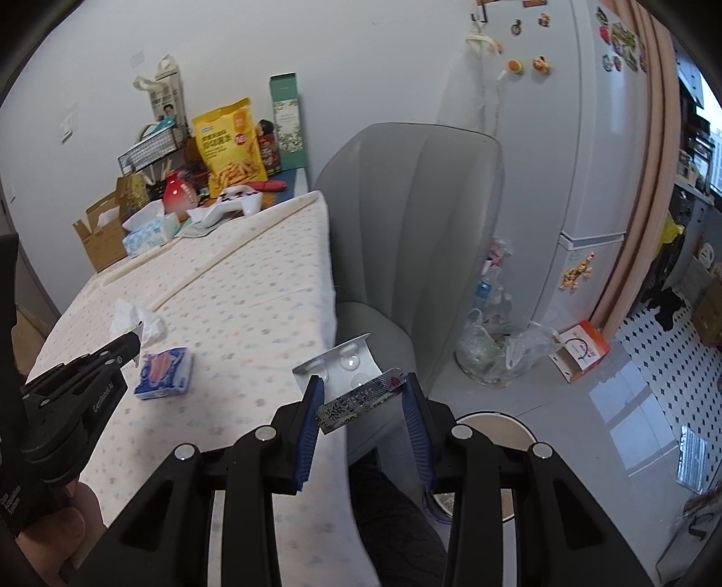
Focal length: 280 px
1. the depth at the surface at <492, 119>? Reply in plain English.
The surface at <492, 119> has a depth from the camera of 0.726 m.
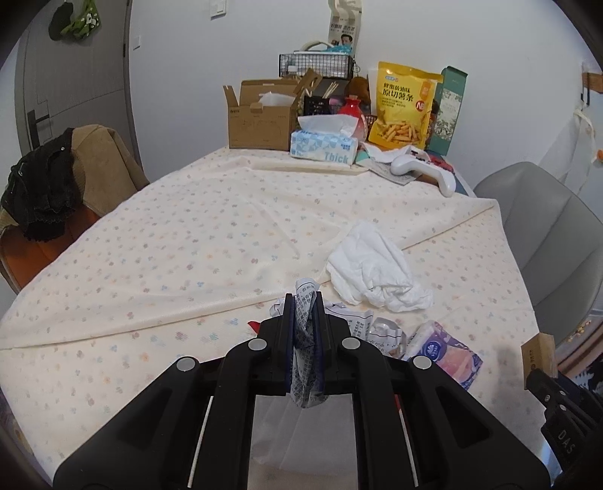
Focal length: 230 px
2. the depth at the surface at <298, 186>? Reply in plain English.
The surface at <298, 186> has a depth from the camera of 0.385 m.
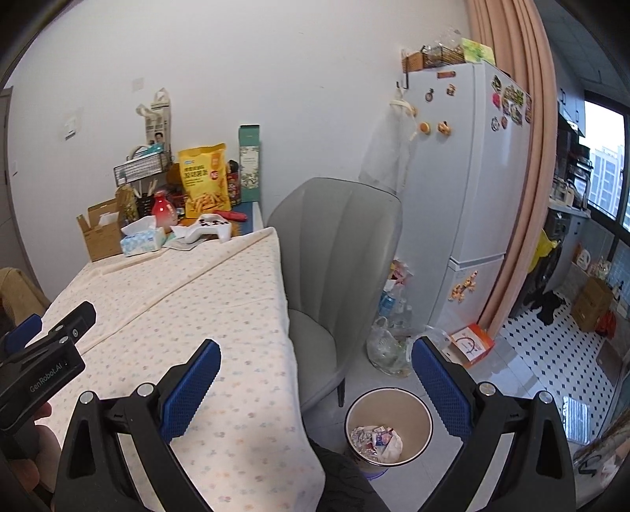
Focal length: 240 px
3. the depth at the surface at <375, 297>? Reply in plain English.
The surface at <375, 297> has a depth from the camera of 0.543 m.
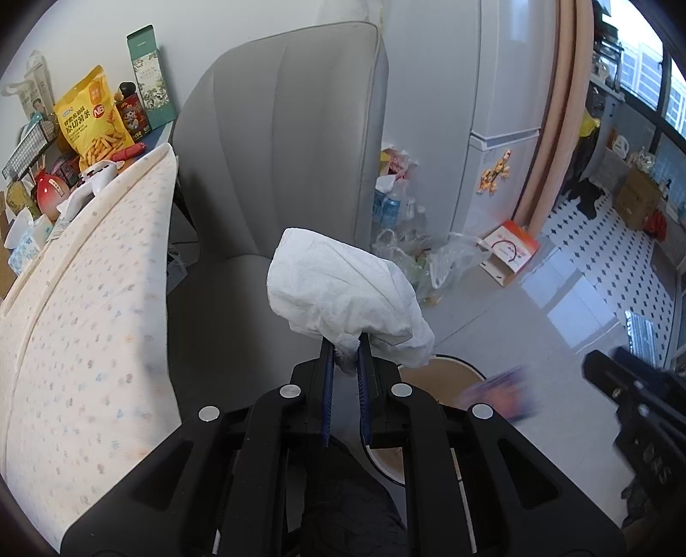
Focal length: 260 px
4. the depth at the surface at <486, 336>? Reply in plain English.
The surface at <486, 336> has a depth from the camera of 0.852 m.
